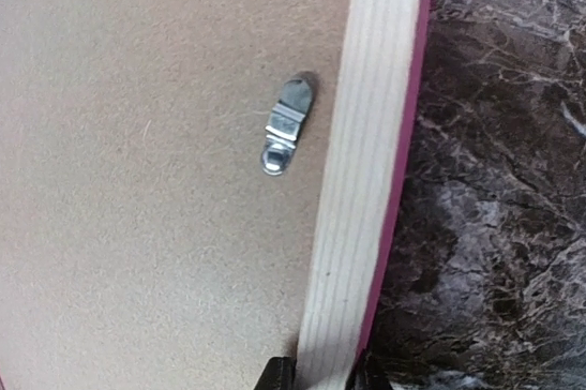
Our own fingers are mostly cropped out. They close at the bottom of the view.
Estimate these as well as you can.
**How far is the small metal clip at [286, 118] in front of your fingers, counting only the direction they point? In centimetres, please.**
2.8 centimetres

